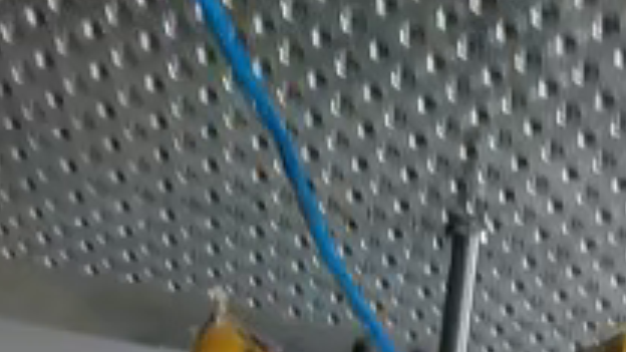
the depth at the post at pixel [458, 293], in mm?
About 359 mm from the camera.
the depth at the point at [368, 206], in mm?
About 381 mm from the camera.
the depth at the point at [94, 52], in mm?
About 346 mm from the camera.
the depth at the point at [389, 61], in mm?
About 317 mm from the camera.
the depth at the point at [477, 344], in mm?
About 451 mm from the camera.
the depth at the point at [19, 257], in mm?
About 470 mm from the camera.
